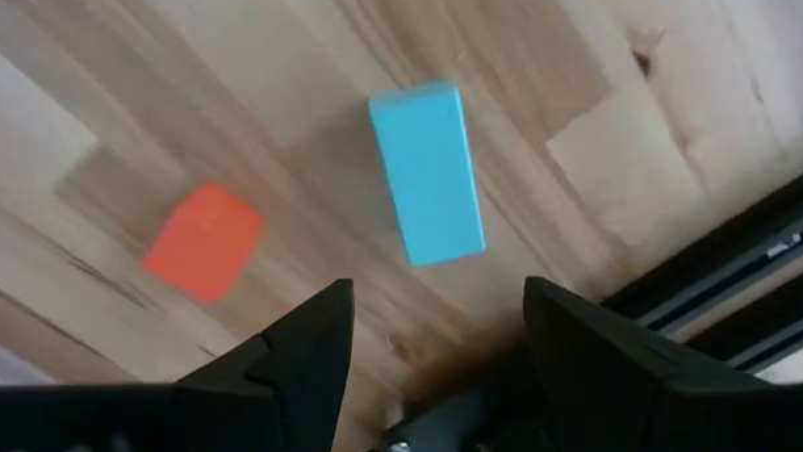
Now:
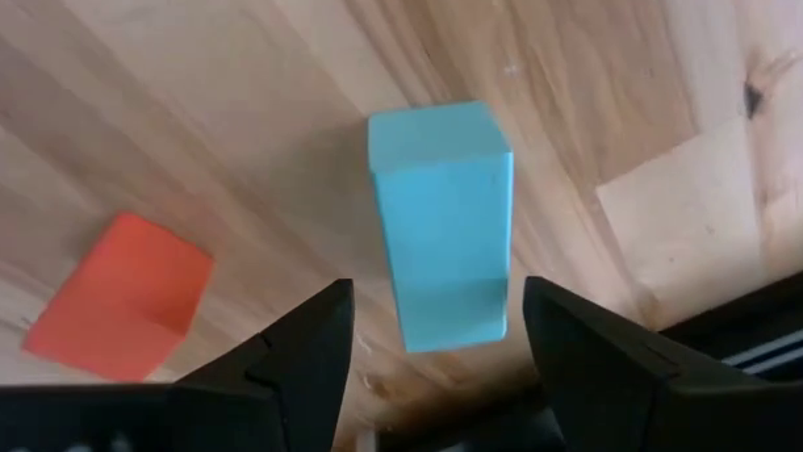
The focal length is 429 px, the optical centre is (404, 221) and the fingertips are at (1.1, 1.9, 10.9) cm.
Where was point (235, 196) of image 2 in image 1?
[283, 166]
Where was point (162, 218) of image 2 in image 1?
[234, 187]
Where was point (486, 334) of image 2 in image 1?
[471, 247]
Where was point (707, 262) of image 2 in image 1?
[658, 202]
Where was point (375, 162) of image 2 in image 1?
[373, 114]
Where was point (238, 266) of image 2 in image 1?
[284, 226]
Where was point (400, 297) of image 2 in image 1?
[404, 228]
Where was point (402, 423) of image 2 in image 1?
[425, 389]
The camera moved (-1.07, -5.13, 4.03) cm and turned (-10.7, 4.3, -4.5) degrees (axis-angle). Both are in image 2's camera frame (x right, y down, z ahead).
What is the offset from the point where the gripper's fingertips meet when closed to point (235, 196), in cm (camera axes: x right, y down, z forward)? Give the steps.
Same point in image 1: (283, 166)
Lens distortion: small
Corrected for the turn = (283, 166) rotated by (10.7, -4.3, 4.5) degrees = (249, 68)
Parallax in y = 68 - 196 = -128 px
Pixels from centre = 68 - 221 = -153 px
Depth = (focal length * move down - pixels from centre * move ahead) / parallax = (429 * (-5.13) - (-153) * 4.03) / (-128) = (-2200.77 - (-616.59)) / (-128) = -1584.18 / (-128) = 12.4 cm
Right of the camera = (x - centre x) * depth / focal length = (235 - 404) * 12.4 / 429 = -4.9 cm
Down from the camera = (y - centre y) * depth / focal length = (196 - 221) * 12.4 / 429 = -0.7 cm
Offset = (right, down, depth) - fingertips = (-4.9, -0.7, 12.4) - (1.1, 1.9, 10.9) = (-6.0, -2.6, 1.5) cm
Between the fingers? no
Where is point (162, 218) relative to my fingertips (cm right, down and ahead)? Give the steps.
Same point in image 1: (234, 187)
Lens distortion: small
Corrected for the turn = (234, 187) rotated by (10.7, -4.3, 4.5) degrees = (195, 86)
Parallax in y = 86 - 218 = -132 px
Pixels from centre = 86 - 221 = -135 px
Depth = (focal length * move down - pixels from centre * move ahead) / parallax = (429 * (-5.13) - (-135) * 4.03) / (-132) = (-2200.77 - (-544.05)) / (-132) = -1656.72 / (-132) = 12.6 cm
Right of the camera = (x - centre x) * depth / focal length = (162 - 404) * 12.6 / 429 = -7.1 cm
Down from the camera = (y - centre y) * depth / focal length = (218 - 221) * 12.6 / 429 = -0.1 cm
Offset = (right, down, depth) - fingertips = (-7.1, -0.1, 12.6) - (1.1, 1.9, 10.9) = (-8.2, -2.0, 1.7) cm
Between the fingers? no
